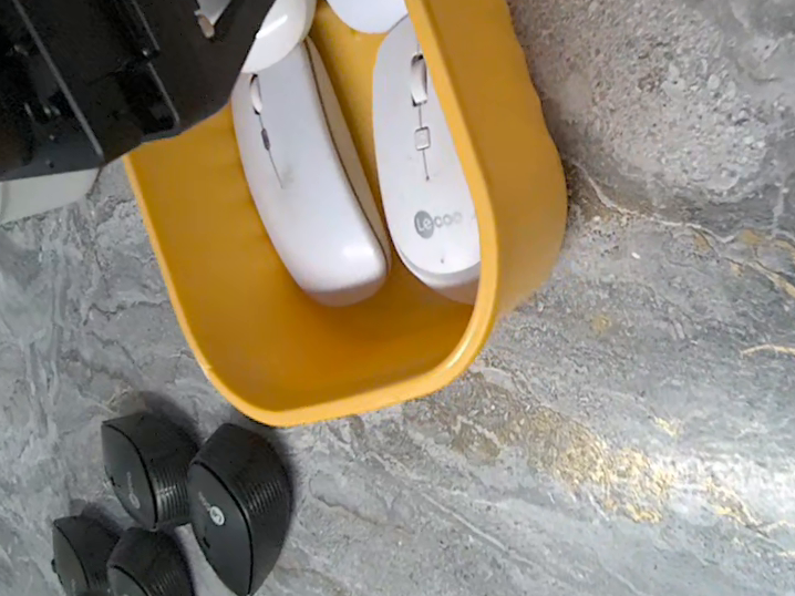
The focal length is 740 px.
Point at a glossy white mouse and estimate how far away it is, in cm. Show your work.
Position in the image: (431, 213)
Endpoints: (380, 47), (455, 299)
Span in the image = sqrt((455 - 380)**2 + (299 - 47)**2) = 263 px
True span ~ 8.7 cm
Distance = focal length * true span / span in the image = 740 * 8.7 / 263 = 24.5 cm
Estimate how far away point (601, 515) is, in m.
0.274
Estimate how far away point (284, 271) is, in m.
0.314
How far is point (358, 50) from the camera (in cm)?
28.9
